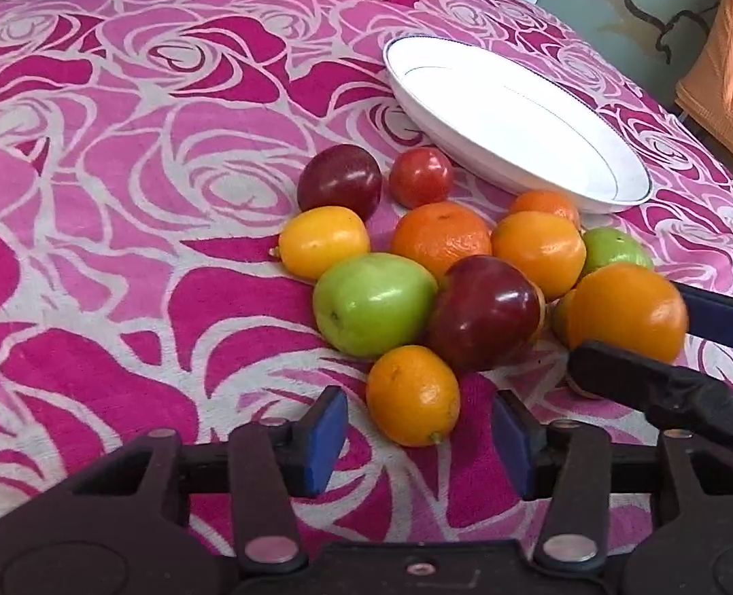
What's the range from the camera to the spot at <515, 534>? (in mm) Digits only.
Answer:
148
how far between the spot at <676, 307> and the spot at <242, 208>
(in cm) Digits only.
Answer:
17.3
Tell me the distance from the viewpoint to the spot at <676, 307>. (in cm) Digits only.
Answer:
14.2
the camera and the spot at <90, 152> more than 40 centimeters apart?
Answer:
no
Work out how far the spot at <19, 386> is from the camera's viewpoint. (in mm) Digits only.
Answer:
134
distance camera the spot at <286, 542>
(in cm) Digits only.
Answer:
6.3
